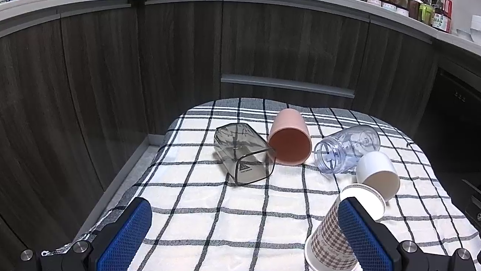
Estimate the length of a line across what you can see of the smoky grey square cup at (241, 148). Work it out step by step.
Physical span ≈ 10.5 cm
Edges: (228, 124), (259, 180)
Span in pixels = √((259 − 228)² + (180 − 124)²) = 64 px
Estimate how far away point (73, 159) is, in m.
0.581
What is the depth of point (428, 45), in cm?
72.5
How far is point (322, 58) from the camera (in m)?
0.858
